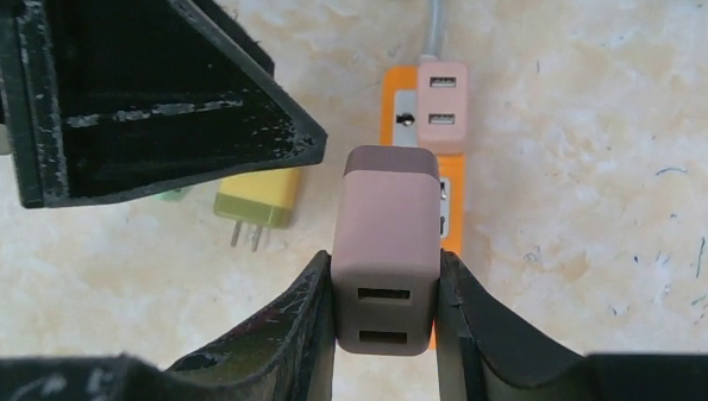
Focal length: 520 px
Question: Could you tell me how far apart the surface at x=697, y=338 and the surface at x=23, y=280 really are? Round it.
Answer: Straight line: 42 cm.

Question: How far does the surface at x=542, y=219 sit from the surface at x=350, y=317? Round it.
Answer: I'd say 21 cm.

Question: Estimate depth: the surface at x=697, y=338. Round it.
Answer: 29 cm, roughly.

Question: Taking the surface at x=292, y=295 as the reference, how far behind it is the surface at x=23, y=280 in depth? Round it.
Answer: It's 24 cm farther away.

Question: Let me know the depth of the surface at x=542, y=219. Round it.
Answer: Roughly 31 cm from the viewpoint.

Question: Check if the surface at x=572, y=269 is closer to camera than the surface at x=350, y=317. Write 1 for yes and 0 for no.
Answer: 0

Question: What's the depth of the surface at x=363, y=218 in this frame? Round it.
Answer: Maybe 13 cm.

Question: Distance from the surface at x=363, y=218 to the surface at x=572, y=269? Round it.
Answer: Just about 22 cm.

